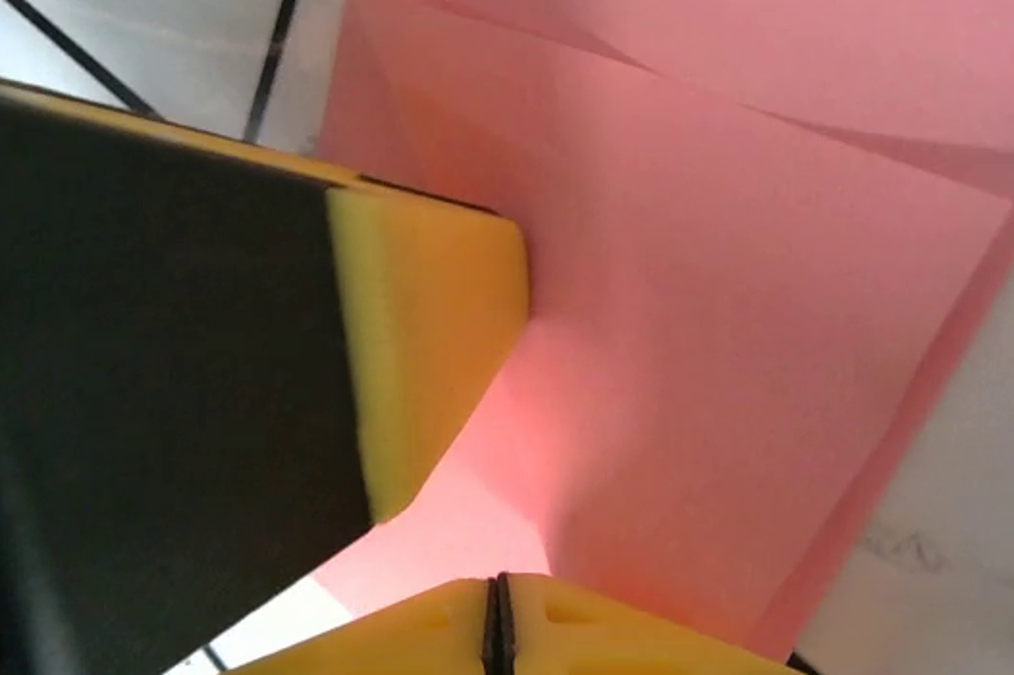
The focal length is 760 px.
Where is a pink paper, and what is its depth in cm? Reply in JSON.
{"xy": [747, 278], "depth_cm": 8.8}
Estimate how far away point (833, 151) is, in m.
0.081
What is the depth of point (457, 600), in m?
0.081
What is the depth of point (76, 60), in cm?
16.3
